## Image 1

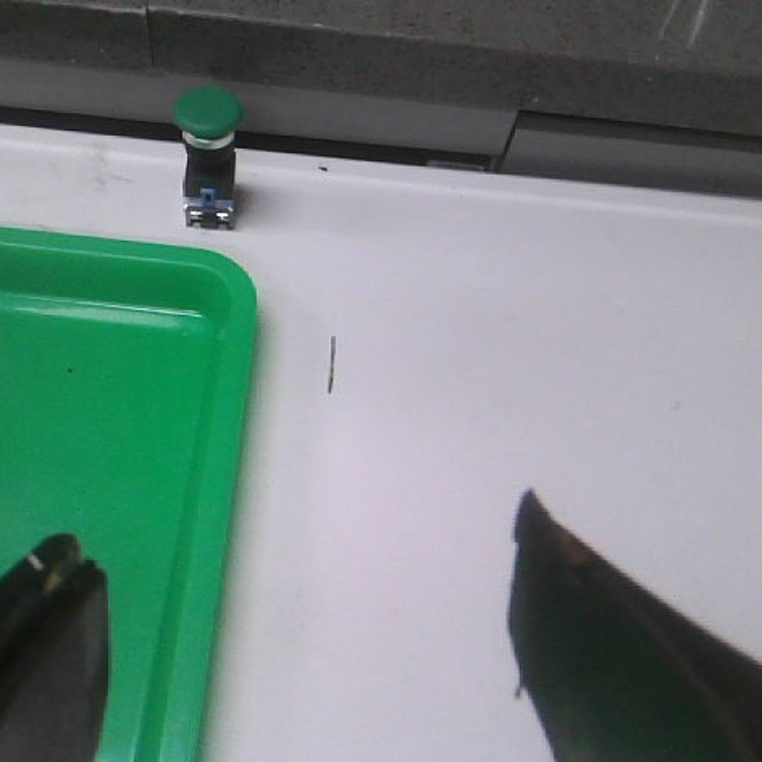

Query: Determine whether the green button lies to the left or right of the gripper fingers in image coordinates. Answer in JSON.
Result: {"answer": "left"}
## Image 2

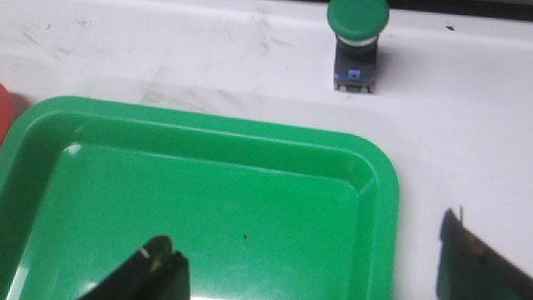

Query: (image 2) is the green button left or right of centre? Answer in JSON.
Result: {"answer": "right"}
